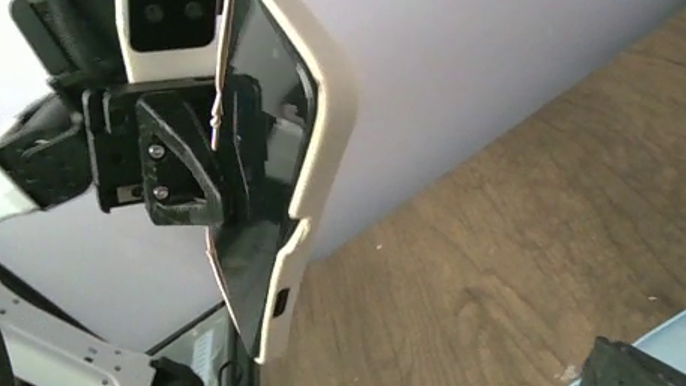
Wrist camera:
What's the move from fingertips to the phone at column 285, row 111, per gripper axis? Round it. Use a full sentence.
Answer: Measured from the fingertips in the gripper frame, the phone at column 285, row 111 lies 0.01 meters left, 0.01 meters up and 0.09 meters forward.
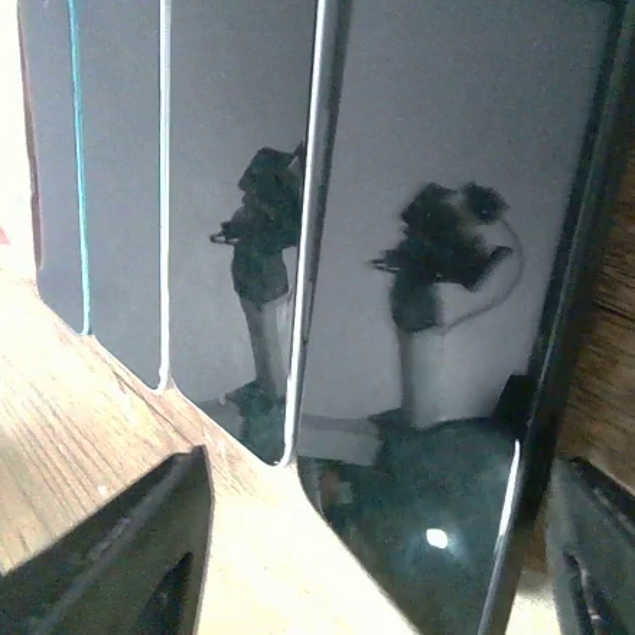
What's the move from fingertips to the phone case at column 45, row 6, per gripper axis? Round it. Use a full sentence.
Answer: Measured from the fingertips in the gripper frame, the phone case at column 45, row 6 lies 0.14 meters left, 0.08 meters up and 0.18 meters forward.
